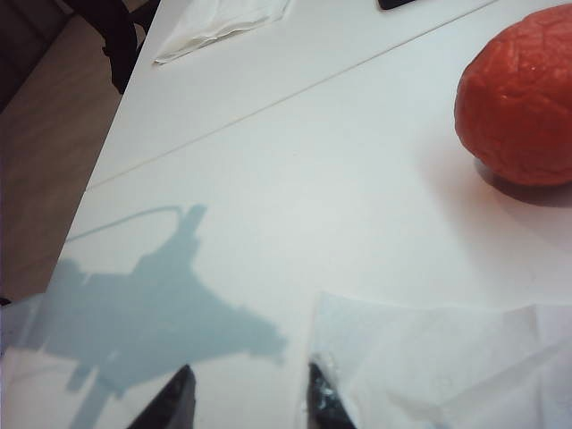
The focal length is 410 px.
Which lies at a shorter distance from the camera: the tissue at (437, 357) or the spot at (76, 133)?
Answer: The tissue at (437, 357) sits closer.
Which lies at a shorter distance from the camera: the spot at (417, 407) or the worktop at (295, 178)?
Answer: The spot at (417, 407) sits closer.
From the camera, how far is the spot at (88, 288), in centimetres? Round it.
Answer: Around 30 centimetres.
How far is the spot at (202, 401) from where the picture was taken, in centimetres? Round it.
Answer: I'd say 20 centimetres.
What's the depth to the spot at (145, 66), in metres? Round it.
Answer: Looks like 0.58 metres.
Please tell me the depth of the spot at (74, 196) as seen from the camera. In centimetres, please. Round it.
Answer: Roughly 209 centimetres from the viewpoint.
